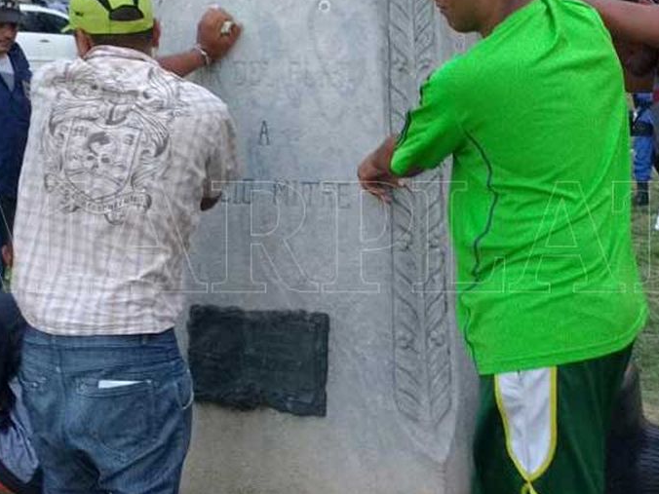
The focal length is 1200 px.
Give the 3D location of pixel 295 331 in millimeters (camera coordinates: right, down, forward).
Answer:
(-97, 247, 3520)

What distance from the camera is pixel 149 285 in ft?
9.46

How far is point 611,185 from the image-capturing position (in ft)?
8.72

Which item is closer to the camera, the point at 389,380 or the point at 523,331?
the point at 523,331

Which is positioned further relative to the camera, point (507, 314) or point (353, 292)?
point (353, 292)

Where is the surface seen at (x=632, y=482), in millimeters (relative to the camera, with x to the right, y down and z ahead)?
(867, 677, 3404)

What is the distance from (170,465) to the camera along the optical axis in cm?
300

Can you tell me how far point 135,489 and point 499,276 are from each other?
1028 mm

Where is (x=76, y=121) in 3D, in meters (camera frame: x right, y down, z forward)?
(-0.59, -0.29, 2.85)

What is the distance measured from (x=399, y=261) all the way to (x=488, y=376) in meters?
0.69

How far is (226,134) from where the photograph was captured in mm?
3011

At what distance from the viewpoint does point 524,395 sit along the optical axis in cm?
266

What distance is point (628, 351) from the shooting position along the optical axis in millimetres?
2814

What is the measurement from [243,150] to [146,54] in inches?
23.2

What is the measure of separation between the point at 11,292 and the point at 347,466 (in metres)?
1.06

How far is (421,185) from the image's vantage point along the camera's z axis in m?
3.34

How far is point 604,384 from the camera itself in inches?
108

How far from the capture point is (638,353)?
20.3 ft

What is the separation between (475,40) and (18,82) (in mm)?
2522

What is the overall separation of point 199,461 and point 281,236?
764 millimetres
